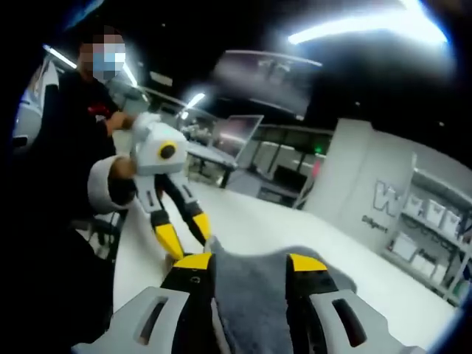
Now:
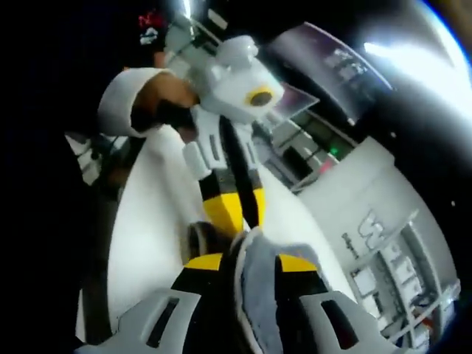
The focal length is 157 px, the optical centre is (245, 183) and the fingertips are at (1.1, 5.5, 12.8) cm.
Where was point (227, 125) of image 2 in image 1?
[166, 180]
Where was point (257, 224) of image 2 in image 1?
[205, 241]
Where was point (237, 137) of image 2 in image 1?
[174, 184]
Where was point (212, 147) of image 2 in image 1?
[149, 198]
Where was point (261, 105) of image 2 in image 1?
[171, 155]
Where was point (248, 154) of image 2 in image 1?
[185, 193]
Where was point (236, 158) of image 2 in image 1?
[177, 199]
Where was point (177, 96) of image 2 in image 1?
[126, 173]
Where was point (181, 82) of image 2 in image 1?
[128, 161]
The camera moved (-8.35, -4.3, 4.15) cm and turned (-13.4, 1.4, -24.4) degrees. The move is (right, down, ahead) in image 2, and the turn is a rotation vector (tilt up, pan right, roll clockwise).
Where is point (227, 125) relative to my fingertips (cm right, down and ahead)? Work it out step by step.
Same point in image 1: (166, 180)
Lens distortion: too large to triangulate
Depth: about 17.2 cm
Right of the camera: about -2.1 cm
Down from the camera: about -6.8 cm
From the fingertips = (right, down, depth) - fingertips = (-2.1, -6.8, 17.2) - (1.1, 5.5, 12.8) = (-3.2, -12.3, 4.4) cm
If I closed now, would that point be between the fingertips? no
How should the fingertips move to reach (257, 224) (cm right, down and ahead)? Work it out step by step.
Same point in image 1: (205, 241)
Lens distortion: small
Without the rotation = (205, 241) rotated by (13.4, -1.4, 24.4) degrees = (191, 182)
Shift in x = 191 - 257 = -66 px
Pixels from centre = 191 - 245 = -54 px
Depth = (focal length * move right - pixels from centre * move ahead) / shift = (157 * (-8.35) - (-54) * 4.15) / (-66) = (-1310.95 - (-224.1)) / (-66) = -1086.85 / (-66) = 16.5 cm
Right of the camera = (x - centre x) * depth / focal length = (257 - 245) * 16.5 / 157 = 1.3 cm
Down from the camera = (y - centre y) * depth / focal length = (224 - 183) * 16.5 / 157 = 4.3 cm
From the fingertips = (right, down, depth) - fingertips = (1.3, 4.3, 16.5) - (1.1, 5.5, 12.8) = (0.2, -1.2, 3.7) cm
If I closed now, would that point be between the fingertips? no
